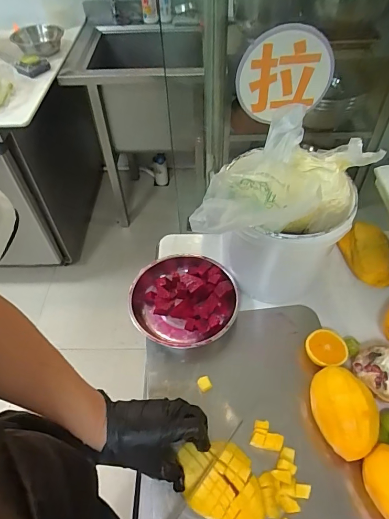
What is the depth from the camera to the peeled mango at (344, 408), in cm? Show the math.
Edge pixels: (323, 368), (366, 455)
Physical span across the line of sight ≈ 13.6 cm
Span in pixels = √((366 − 323)² + (455 − 368)²) = 97 px
Focal length ≈ 360 px
Depth = focal length × physical span / span in pixels = 360 × 13.6 / 97 = 50.5 cm
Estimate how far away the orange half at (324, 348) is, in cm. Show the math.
Edge pixels: (304, 347), (347, 347)
Physical span across the line of sight ≈ 6.8 cm
Span in pixels = 347 − 304 = 43 px
Depth = focal length × physical span / span in pixels = 360 × 6.8 / 43 = 56.9 cm
